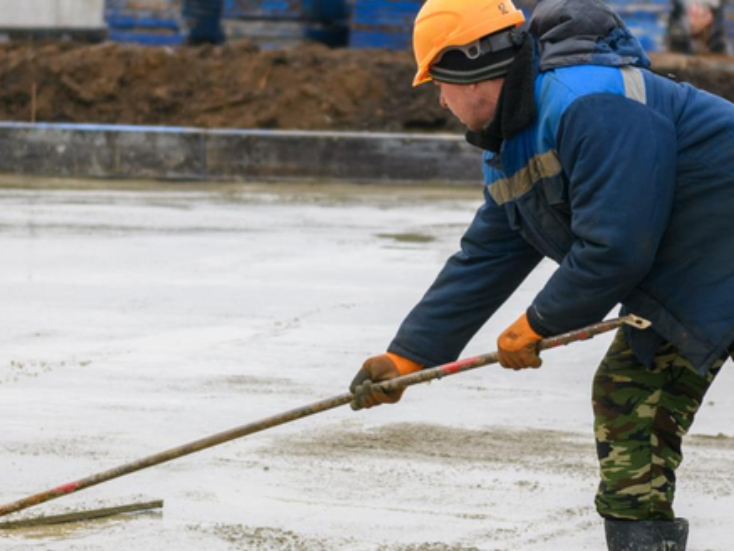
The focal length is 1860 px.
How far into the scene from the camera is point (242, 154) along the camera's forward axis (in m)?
18.5

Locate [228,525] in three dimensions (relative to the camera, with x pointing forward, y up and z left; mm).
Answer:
(5070, -683, 378)

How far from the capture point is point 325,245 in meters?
12.2

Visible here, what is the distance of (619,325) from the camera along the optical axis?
13.4 feet

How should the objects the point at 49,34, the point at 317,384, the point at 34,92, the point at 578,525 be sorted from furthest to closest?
the point at 49,34 > the point at 34,92 > the point at 317,384 > the point at 578,525

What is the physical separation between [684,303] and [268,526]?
1.56m

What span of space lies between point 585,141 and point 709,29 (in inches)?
818

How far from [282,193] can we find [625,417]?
1297 cm

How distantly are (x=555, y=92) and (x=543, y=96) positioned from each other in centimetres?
4

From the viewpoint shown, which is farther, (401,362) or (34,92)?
(34,92)

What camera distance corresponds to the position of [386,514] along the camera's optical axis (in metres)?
5.23

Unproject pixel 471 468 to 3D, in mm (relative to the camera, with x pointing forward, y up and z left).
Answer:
(5852, -604, -327)

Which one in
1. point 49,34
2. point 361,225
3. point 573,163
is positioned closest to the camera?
point 573,163

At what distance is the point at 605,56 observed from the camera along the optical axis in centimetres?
389

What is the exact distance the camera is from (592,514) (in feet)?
17.3

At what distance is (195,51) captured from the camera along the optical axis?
21761 mm

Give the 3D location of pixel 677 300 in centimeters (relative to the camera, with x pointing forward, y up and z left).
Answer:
(398, -5, -66)

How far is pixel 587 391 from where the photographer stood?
7.31 metres

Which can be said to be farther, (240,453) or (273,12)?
(273,12)

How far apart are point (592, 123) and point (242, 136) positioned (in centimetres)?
1492

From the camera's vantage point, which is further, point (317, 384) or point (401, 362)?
point (317, 384)

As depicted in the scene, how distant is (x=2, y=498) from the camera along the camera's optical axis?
5287 millimetres

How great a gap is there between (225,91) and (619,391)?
17.3 metres
